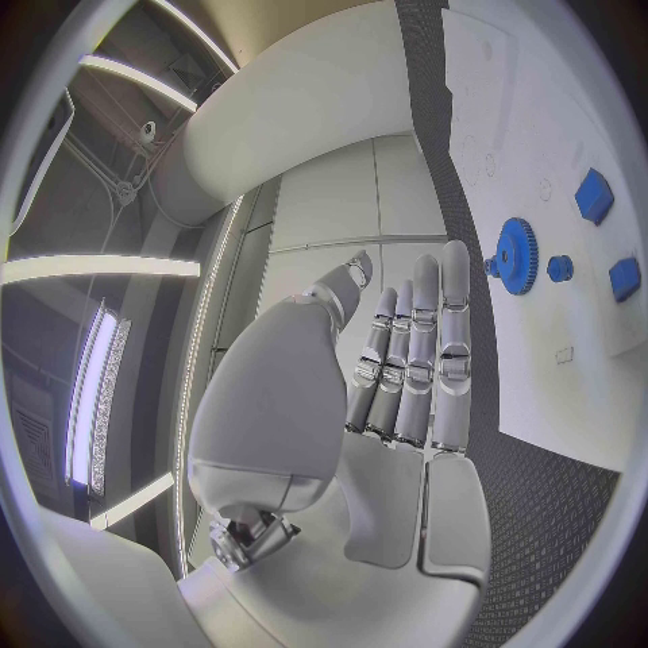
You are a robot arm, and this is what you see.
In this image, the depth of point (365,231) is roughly 1.07 metres.
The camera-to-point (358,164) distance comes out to 1.20 metres.
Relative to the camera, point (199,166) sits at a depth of 0.99 metres.
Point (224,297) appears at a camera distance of 1.70 metres.
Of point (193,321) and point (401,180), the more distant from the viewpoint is point (193,321).
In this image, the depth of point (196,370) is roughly 1.43 metres.
